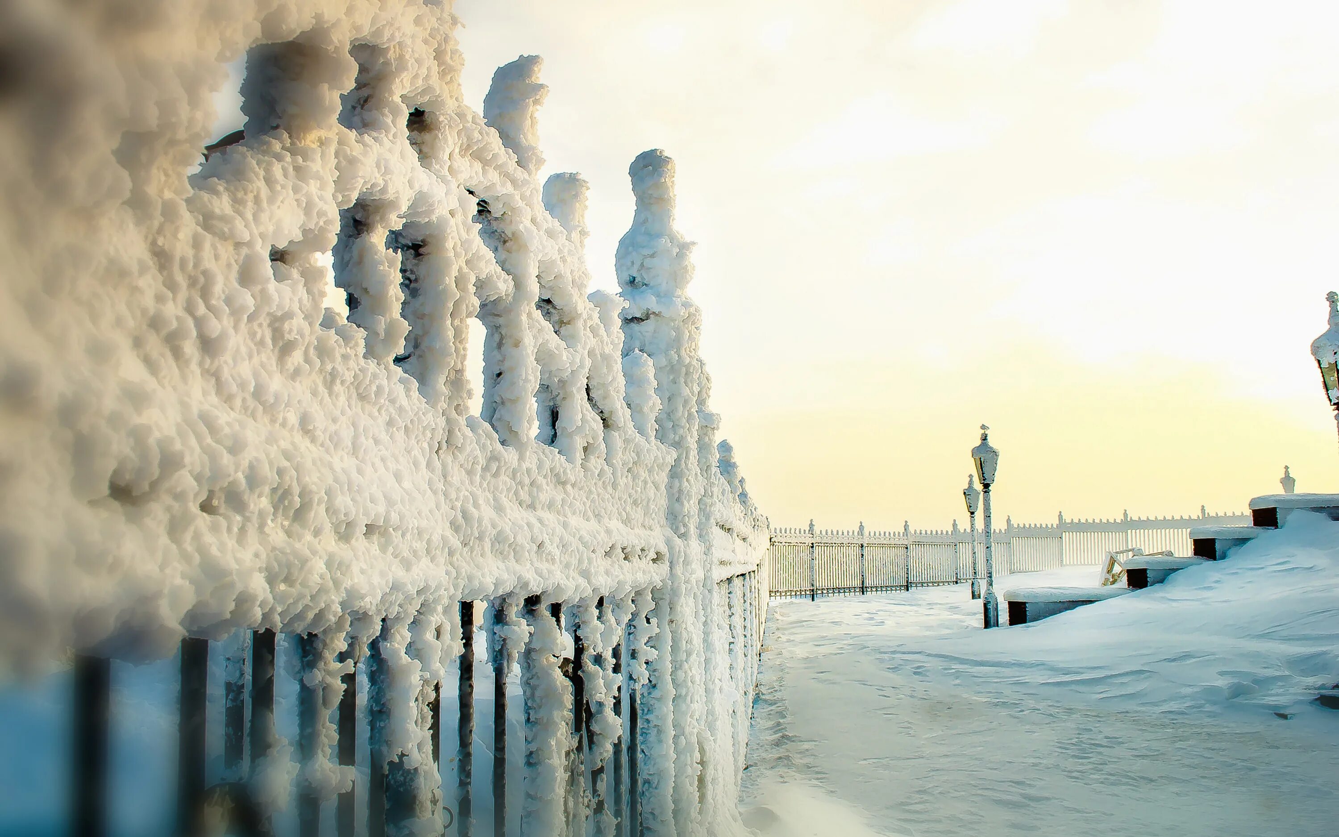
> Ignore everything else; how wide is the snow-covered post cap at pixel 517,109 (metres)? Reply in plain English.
Roughly 0.09 m.
